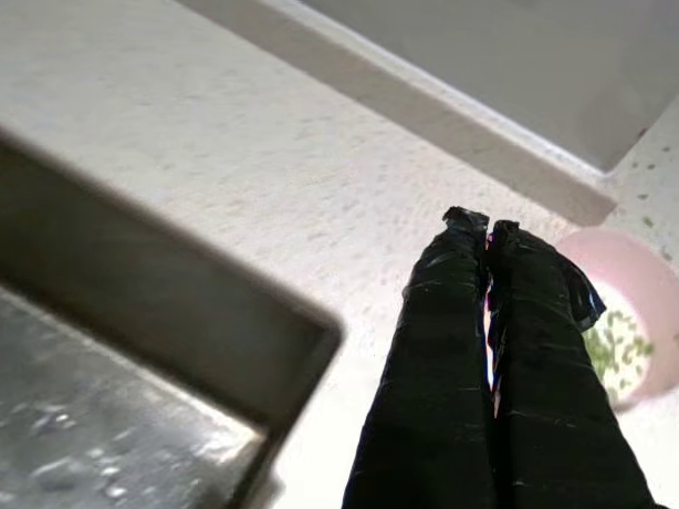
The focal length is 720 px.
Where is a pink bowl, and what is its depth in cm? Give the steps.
Location: (614, 257)
Opposite edges: (607, 229), (668, 390)
Span in the image = sqrt((668 - 607)^2 + (390 - 229)^2) = 172 px
Physical span ≈ 11.9 cm
Depth = focal length * physical span / span in the image = 720 * 11.9 / 172 = 49.8 cm
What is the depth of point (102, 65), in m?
0.47
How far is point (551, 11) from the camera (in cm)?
42.7
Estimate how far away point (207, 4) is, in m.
0.51
